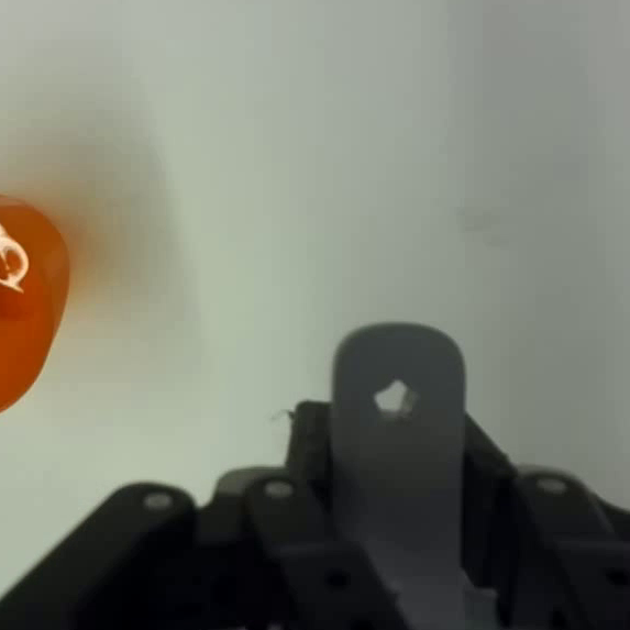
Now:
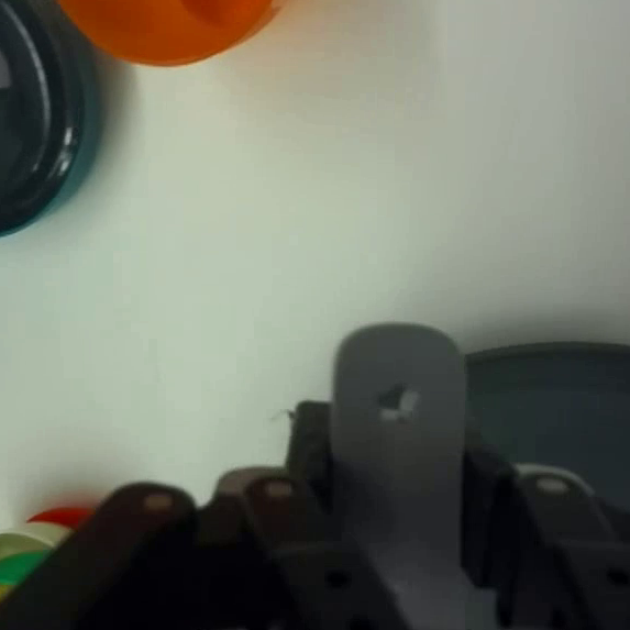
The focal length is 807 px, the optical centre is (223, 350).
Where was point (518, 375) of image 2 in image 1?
hidden
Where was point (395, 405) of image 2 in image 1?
moved
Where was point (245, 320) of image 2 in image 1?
hidden
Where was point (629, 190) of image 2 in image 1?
hidden
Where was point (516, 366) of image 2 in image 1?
hidden
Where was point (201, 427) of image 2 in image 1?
out of view
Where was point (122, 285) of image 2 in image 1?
out of view
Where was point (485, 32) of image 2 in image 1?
[239, 314]
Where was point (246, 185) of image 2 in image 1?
[47, 446]
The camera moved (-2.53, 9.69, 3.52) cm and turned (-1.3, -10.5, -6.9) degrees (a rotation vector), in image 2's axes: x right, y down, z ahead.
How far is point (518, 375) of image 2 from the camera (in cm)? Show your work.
Match in image 1: hidden, so can't triangulate
Depth ≈ 30.3 cm
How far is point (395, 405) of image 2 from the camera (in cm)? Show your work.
Match in image 1: it moved, so can't triangulate
Depth ≈ 15.3 cm
